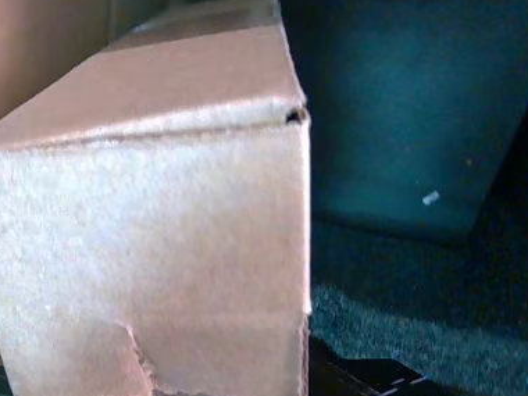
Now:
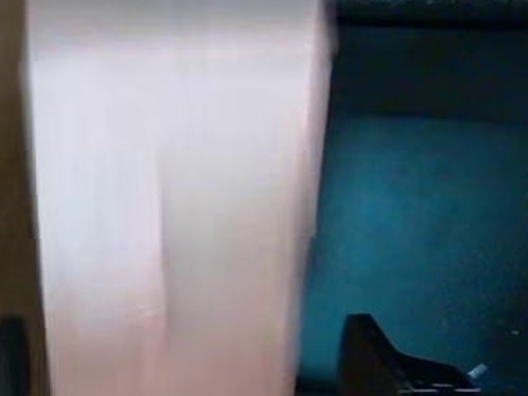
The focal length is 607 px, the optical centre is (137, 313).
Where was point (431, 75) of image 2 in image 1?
out of view
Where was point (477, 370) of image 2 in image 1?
[430, 198]
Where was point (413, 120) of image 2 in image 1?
out of view
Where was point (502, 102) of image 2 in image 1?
out of view
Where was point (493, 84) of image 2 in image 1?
out of view
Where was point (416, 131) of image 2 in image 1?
out of view
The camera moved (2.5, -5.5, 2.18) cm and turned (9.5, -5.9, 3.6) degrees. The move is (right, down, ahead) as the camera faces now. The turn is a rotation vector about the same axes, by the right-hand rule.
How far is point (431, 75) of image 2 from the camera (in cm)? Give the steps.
Same point in image 1: out of view, so can't triangulate
Estimated depth ≈ 29.2 cm
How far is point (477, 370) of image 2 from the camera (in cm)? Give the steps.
Same point in image 1: (430, 198)
Lens distortion: small
Corrected for the turn = (430, 198) rotated by (-9.5, 5.9, -3.6) degrees = (499, 276)
Shift in y = 276 - 370 = -94 px
Pixels from centre = 276 - 313 = -37 px
Depth = (focal length · move down - pixels from centre · move ahead) / shift = (607 · (-5.5) - (-37) · 2.18) / (-94) = (-3338.5 - (-80.66)) / (-94) = -3257.84 / (-94) = 34.7 cm
